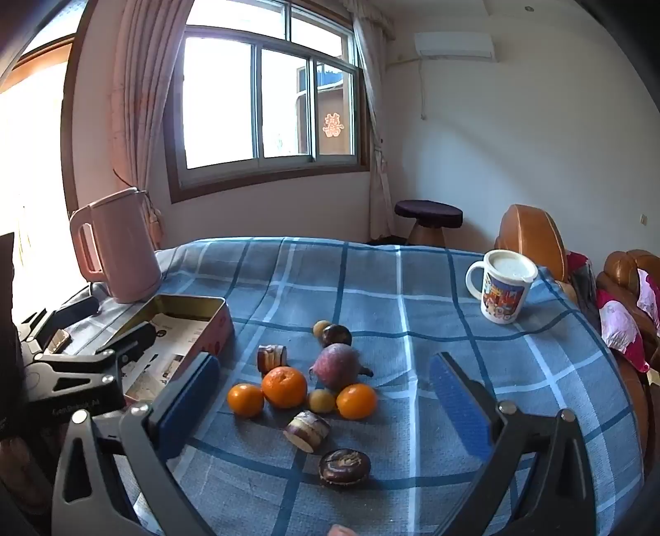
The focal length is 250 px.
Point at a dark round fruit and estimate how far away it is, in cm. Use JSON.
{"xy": [335, 334], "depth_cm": 31.6}
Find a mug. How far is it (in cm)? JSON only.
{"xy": [510, 274], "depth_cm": 31.2}
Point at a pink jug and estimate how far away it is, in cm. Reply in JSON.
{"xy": [129, 270], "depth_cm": 41.5}
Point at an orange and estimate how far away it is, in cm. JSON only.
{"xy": [285, 384], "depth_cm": 23.5}
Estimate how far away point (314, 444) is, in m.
0.19
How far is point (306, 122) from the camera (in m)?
1.71
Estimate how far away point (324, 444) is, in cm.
20.4
